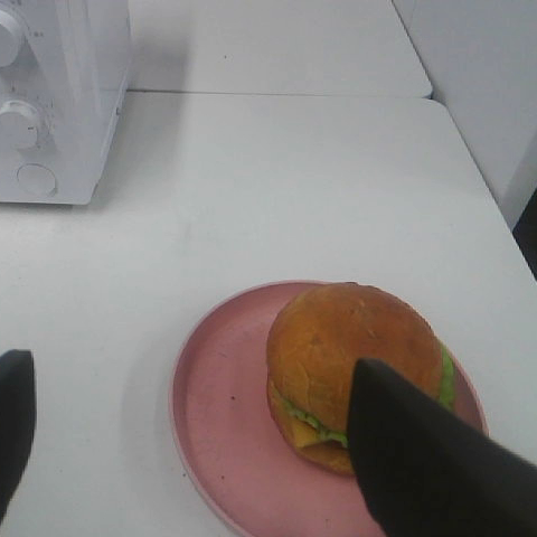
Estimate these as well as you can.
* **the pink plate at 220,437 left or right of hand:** right
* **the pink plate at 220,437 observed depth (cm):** 38
